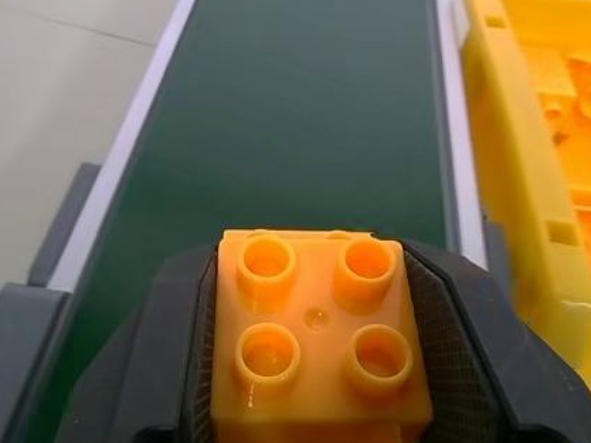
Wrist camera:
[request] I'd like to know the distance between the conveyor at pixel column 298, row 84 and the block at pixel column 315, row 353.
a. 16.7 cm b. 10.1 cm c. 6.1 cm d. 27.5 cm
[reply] b.
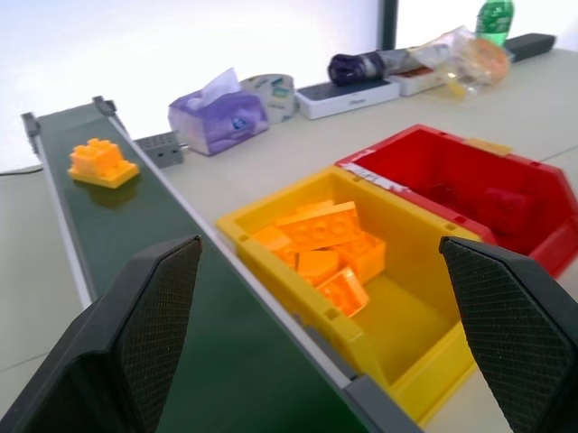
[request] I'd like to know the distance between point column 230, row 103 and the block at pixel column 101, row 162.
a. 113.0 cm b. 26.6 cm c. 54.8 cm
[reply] b.
